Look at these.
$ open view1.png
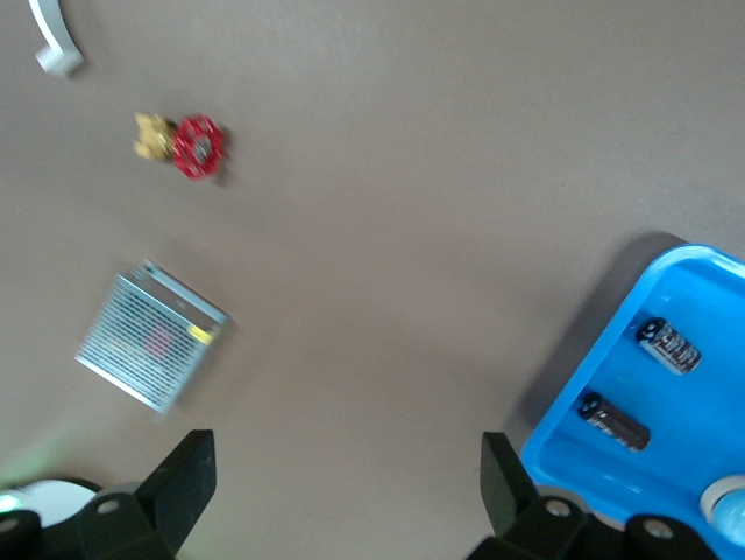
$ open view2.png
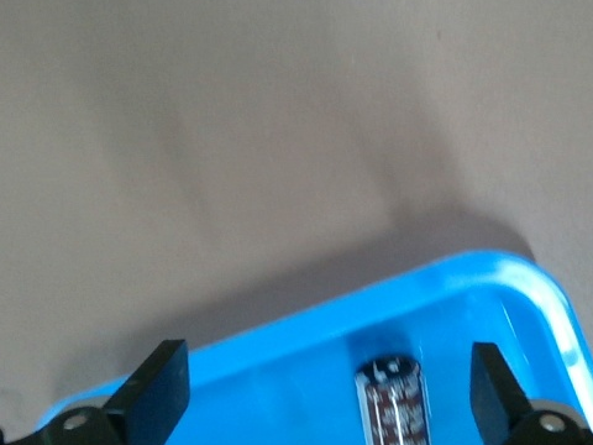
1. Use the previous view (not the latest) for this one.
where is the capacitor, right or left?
right
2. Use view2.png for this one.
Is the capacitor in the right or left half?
right
